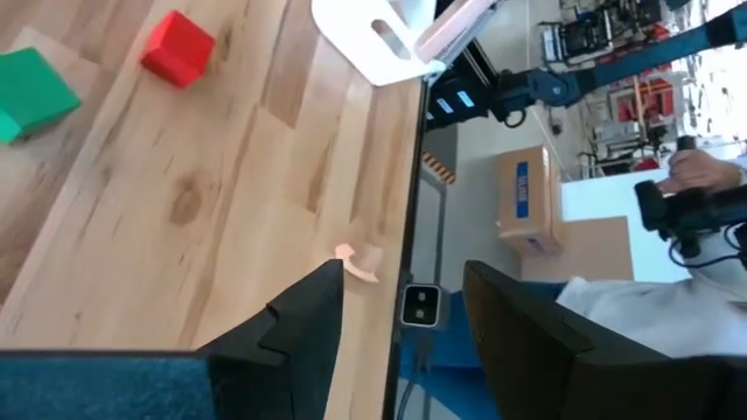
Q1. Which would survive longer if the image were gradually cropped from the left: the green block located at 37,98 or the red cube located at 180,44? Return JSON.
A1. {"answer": "the red cube"}

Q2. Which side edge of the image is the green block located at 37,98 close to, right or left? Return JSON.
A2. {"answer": "left"}

